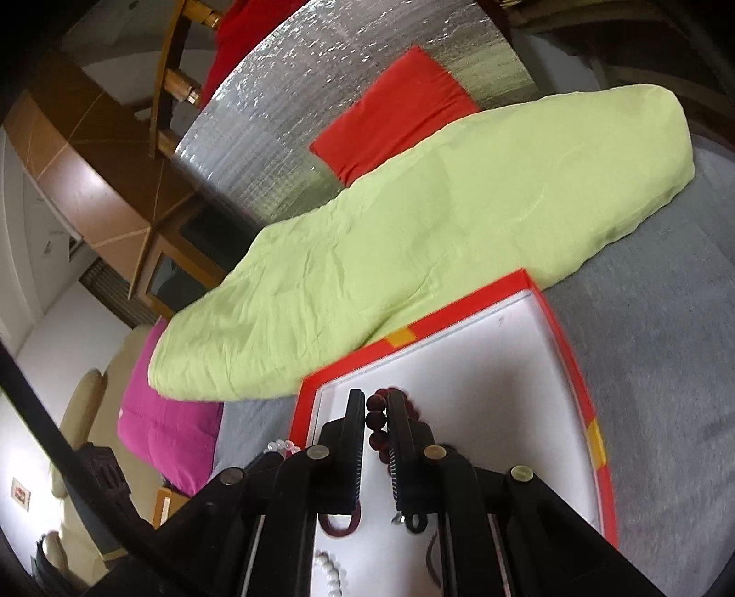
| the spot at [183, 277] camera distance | 80 cm |
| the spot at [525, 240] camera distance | 19 cm |
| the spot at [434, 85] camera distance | 46 cm |
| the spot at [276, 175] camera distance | 74 cm |
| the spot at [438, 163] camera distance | 27 cm |
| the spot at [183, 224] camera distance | 73 cm |
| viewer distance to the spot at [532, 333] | 19 cm |
